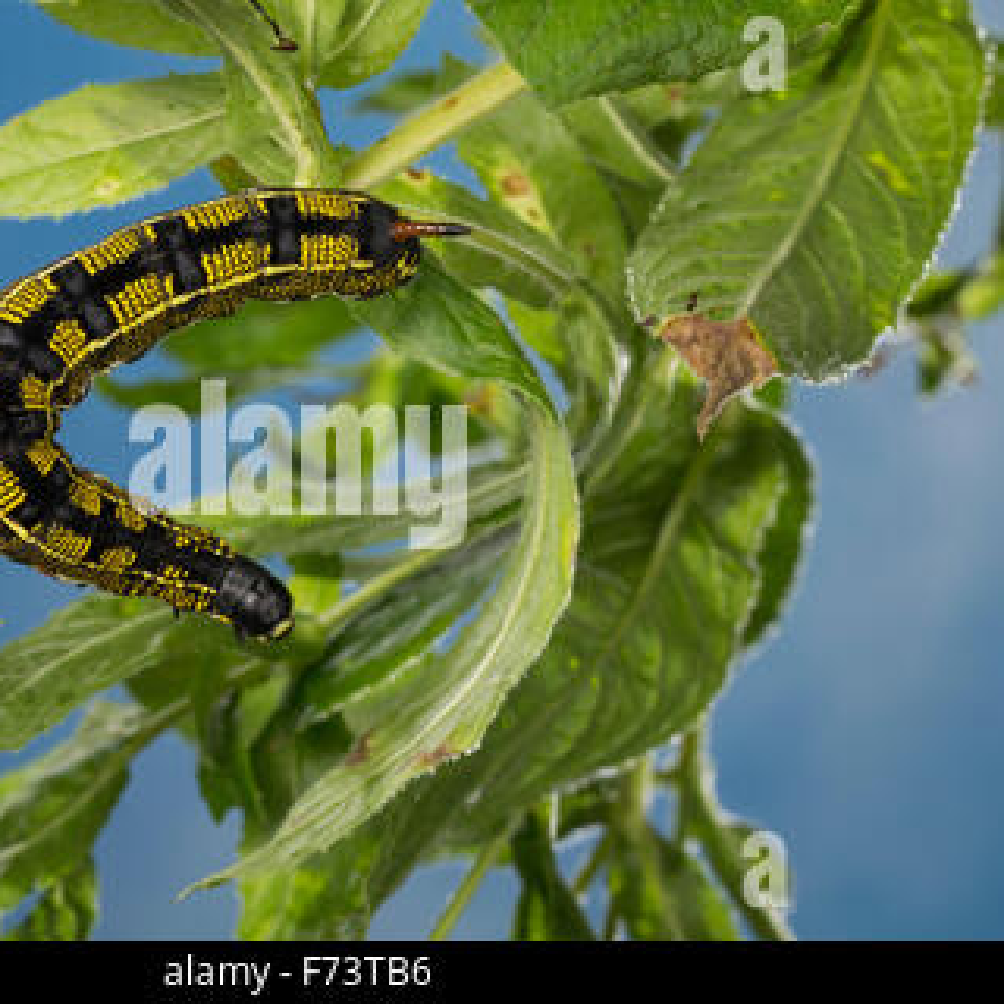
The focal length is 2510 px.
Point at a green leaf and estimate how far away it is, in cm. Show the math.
Position in the image: (453, 672)
Endpoints: (290, 867), (566, 447)
Apparent size = √((566 − 290)² + (867 − 447)²) = 503 px
True size ≈ 4.8 cm
Depth = focal length × true size / apparent size = 2510 × 4.8 / 503 = 24.0 cm
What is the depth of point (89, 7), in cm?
25.1
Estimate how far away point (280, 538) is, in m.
0.294
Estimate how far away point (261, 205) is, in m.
0.245
